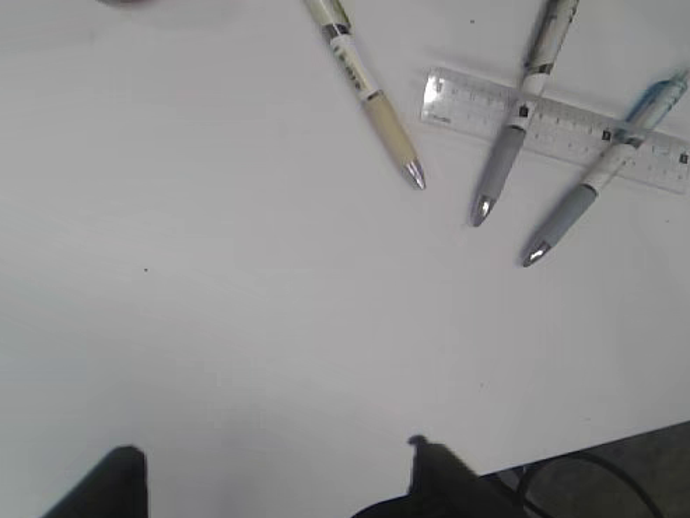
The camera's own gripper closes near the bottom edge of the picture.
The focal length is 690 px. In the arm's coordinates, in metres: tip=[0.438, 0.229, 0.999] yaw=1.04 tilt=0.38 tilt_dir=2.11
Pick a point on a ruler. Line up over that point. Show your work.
Ruler: pixel (472, 105)
Where the gripper would land: (188, 358)
Gap right in the image ~ 0.152 m
Gap up in the image ~ 0.134 m
Image right, in the arm's axes = (cos(yaw), sin(yaw)) = (cos(1.04), sin(1.04)) = (0.506, 0.862)
Image up, in the arm's axes = (-sin(yaw), cos(yaw)) = (-0.862, 0.506)
Move = gap right * image right + gap up * image up = 0.152 * (0.506, 0.862) + 0.134 * (-0.862, 0.506) = (-0.039, 0.199) m
Goal = tip + move = (0.438, 0.229) + (-0.039, 0.199) = (0.399, 0.428) m
Length of the move = sqrt((-0.039)**2 + 0.199**2) = 0.203 m
Already lined up (within 0.02 m)? 0.203 >= 0.02, so no
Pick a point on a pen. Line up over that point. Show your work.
Pen: pixel (395, 136)
Where the gripper would land: (188, 358)
Gap right in the image ~ 0.106 m
Gap up in the image ~ 0.114 m
Image right, in the arm's axes = (cos(yaw), sin(yaw)) = (cos(1.04), sin(1.04)) = (0.506, 0.862)
Image up, in the arm's axes = (-sin(yaw), cos(yaw)) = (-0.862, 0.506)
Move = gap right * image right + gap up * image up = 0.106 * (0.506, 0.862) + 0.114 * (-0.862, 0.506) = (-0.045, 0.149) m
Goal = tip + move = (0.438, 0.229) + (-0.045, 0.149) = (0.393, 0.378) m
Length of the move = sqrt((-0.045)**2 + 0.149**2) = 0.156 m
Already lined up (within 0.02 m)? 0.156 >= 0.02, so no
